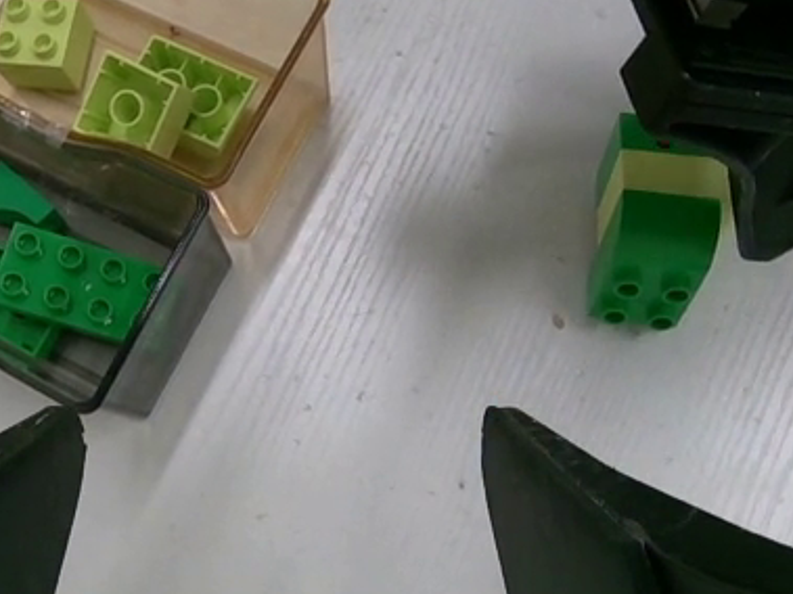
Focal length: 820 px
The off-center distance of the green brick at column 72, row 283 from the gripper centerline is 8 centimeters left.
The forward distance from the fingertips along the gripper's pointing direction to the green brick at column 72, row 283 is 12 centimeters.
